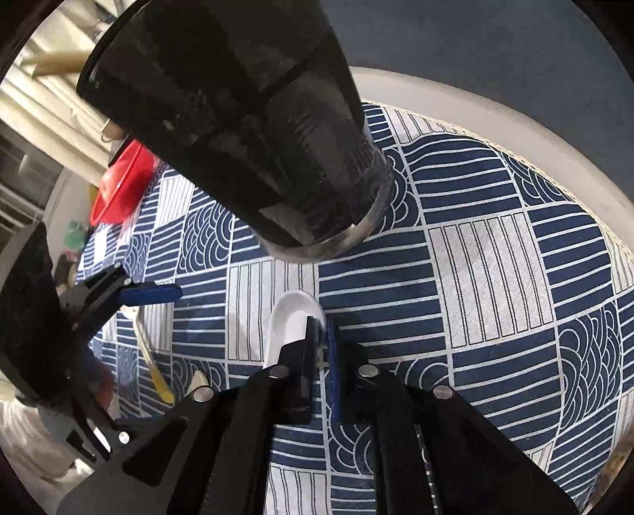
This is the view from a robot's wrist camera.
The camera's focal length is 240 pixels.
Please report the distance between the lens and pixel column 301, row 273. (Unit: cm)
Pixel column 301, row 273 appears at a camera distance of 15.4 centimetres.

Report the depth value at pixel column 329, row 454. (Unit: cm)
In this image, the depth of pixel column 329, row 454 is roughly 10.6 centimetres.

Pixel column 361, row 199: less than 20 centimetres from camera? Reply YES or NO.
YES

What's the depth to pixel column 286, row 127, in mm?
From where the picture was taken, pixel column 286, row 127 is about 73 millimetres away.

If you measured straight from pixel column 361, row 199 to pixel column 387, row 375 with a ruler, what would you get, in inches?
The segment joining pixel column 361, row 199 and pixel column 387, row 375 has a length of 3.4 inches.

